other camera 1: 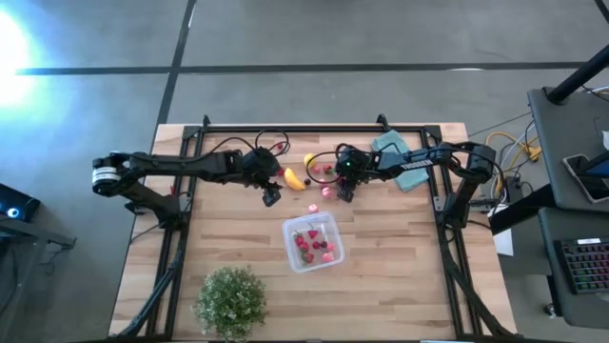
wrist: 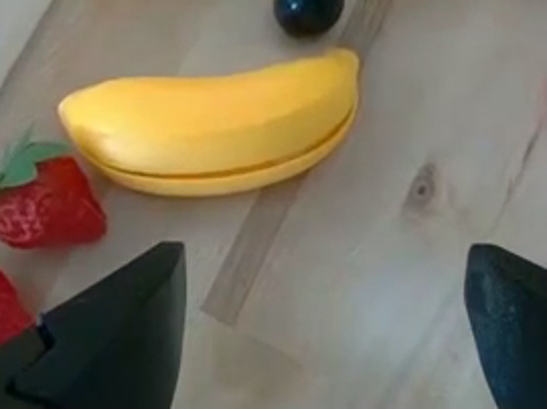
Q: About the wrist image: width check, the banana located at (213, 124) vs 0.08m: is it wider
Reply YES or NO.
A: NO
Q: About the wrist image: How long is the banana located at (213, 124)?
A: 0.086m
